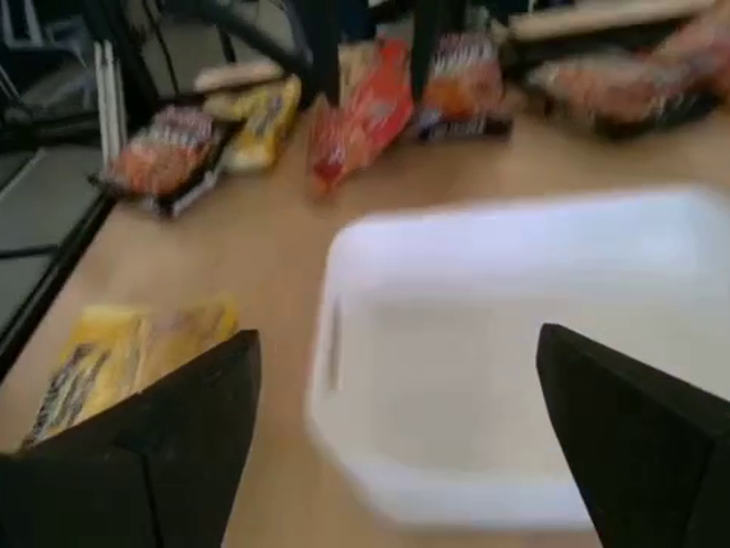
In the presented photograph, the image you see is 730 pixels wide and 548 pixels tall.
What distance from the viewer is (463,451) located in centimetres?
24.5

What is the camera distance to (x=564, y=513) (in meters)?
0.209

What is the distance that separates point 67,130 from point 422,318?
0.541 meters

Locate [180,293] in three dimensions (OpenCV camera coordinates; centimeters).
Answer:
(-13.9, 1.4, 36.9)

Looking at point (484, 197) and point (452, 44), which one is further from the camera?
point (452, 44)

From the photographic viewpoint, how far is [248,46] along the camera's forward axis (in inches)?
20.89

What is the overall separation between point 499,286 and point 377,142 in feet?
0.612

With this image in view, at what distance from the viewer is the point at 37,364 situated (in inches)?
13.18

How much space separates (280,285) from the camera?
36.0cm

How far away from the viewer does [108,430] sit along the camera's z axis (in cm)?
6.3

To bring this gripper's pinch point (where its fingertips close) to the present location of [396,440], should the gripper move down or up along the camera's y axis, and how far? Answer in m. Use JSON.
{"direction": "down", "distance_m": 0.067}

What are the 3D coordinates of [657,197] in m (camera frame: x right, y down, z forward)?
(0.147, -0.039, 0.252)

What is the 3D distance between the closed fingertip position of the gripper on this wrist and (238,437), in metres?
0.038

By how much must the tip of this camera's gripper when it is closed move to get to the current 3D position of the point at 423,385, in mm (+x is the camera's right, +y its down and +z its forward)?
(26, 44, 168)

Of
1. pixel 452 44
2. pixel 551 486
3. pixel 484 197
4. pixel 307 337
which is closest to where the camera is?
pixel 551 486

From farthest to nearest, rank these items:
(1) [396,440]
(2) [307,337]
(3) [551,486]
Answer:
(2) [307,337]
(1) [396,440]
(3) [551,486]

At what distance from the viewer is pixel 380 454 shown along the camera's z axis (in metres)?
0.250

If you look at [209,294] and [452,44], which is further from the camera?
[452,44]

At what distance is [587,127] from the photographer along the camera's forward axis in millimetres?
436

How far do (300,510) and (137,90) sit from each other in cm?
51.5

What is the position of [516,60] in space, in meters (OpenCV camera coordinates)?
(0.162, -0.230, 0.534)

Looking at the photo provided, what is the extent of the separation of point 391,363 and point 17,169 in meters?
2.951

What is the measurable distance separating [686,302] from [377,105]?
268mm

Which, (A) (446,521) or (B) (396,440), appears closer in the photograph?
(A) (446,521)

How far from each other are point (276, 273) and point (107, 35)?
36.6cm

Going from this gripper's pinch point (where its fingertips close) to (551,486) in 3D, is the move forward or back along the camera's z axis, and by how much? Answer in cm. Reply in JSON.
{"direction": "forward", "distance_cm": 7.8}

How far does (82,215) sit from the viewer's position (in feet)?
1.551
